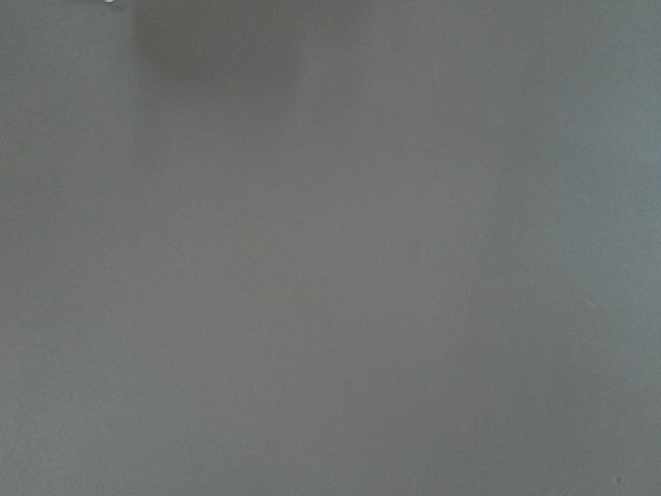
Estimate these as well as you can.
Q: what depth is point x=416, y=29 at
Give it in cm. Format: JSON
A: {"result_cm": 33}
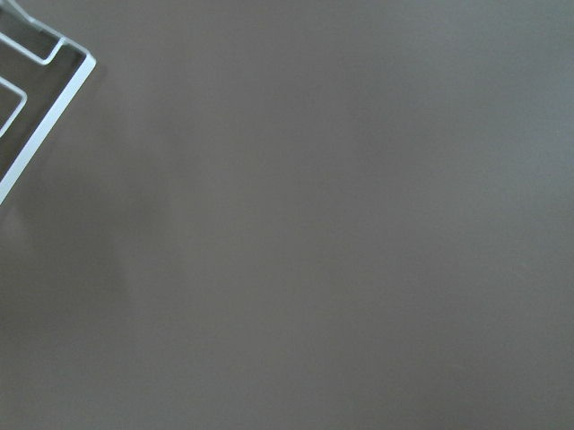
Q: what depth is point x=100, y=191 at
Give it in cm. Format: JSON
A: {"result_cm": 30}
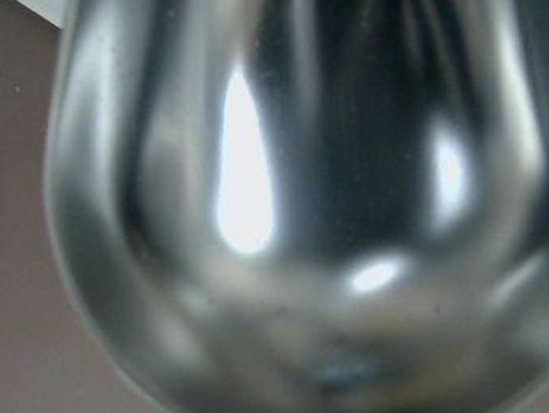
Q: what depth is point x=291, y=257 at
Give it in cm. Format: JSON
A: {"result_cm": 13}
